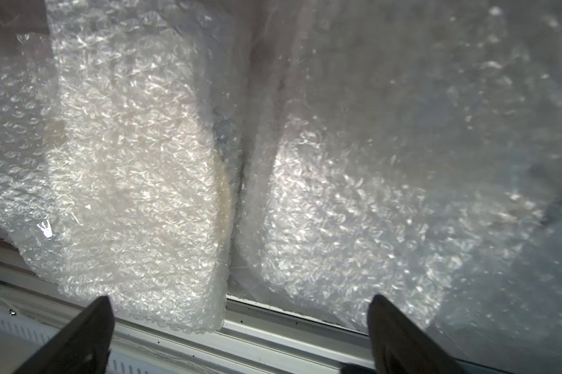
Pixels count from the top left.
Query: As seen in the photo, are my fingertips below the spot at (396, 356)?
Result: no
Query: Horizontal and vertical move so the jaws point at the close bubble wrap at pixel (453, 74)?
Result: 9 cm to the right; 7 cm up
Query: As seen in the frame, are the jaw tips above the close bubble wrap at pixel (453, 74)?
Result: no
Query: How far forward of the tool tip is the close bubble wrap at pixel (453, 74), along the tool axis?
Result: 5 cm
